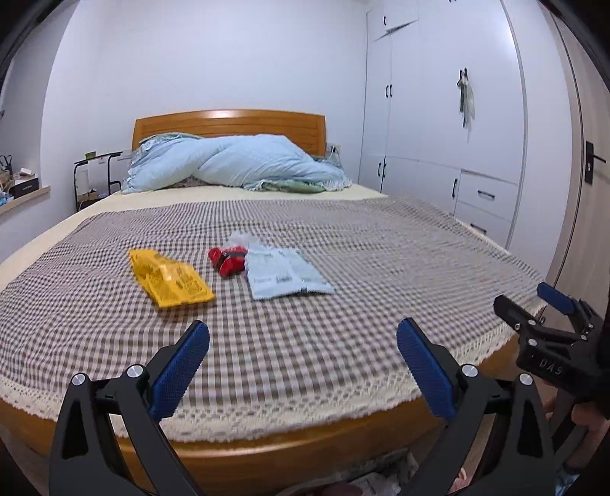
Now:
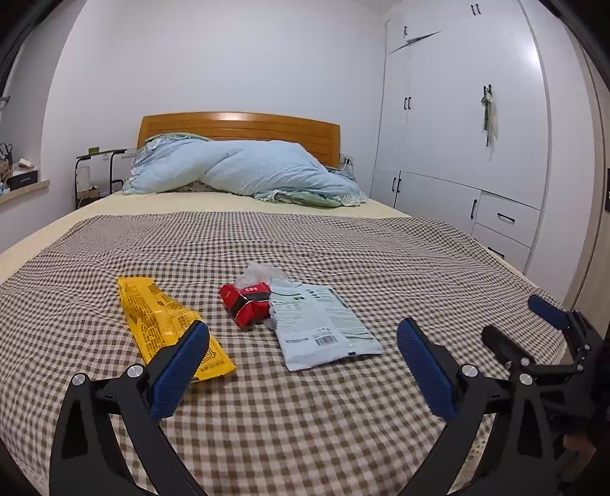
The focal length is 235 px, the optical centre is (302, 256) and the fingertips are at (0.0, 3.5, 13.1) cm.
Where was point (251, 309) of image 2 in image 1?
[231, 263]
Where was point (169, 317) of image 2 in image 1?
[170, 269]
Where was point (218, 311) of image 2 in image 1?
[207, 268]
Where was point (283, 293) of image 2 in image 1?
[258, 253]
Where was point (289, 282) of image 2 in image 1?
[264, 247]
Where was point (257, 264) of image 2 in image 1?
[239, 235]
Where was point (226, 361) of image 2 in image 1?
[208, 293]
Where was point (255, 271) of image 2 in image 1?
[237, 239]
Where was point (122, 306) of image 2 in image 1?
[133, 271]
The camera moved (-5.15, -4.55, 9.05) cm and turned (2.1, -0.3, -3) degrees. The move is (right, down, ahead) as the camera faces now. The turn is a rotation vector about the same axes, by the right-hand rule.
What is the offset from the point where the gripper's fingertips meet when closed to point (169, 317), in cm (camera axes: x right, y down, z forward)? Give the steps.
Match in image 1: (170, 269)
Lens distortion: too large to triangulate
Depth by eye: about 22.3 cm
Right of the camera: about -14.7 cm
Down from the camera: about 6.7 cm
From the fingertips = (right, down, depth) - fingertips = (-14.7, 6.7, 22.3) - (0.0, 3.5, 13.1) = (-14.7, 3.2, 9.2) cm
If I closed now, would that point be between the fingertips? no
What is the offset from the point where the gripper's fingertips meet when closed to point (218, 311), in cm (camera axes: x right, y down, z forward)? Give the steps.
Match in image 1: (207, 268)
Lens distortion: too large to triangulate
Depth by eye: about 29.0 cm
Right of the camera: about -11.0 cm
Down from the camera: about 7.2 cm
From the fingertips = (right, down, depth) - fingertips = (-11.0, 7.2, 29.0) - (0.0, 3.5, 13.1) = (-11.0, 3.7, 15.9) cm
If I closed now, would that point be between the fingertips? no
